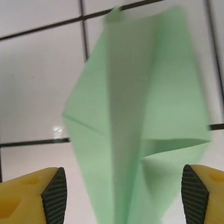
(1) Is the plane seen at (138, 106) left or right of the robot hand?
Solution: right
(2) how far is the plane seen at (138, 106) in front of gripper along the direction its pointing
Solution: roughly 4.1 in
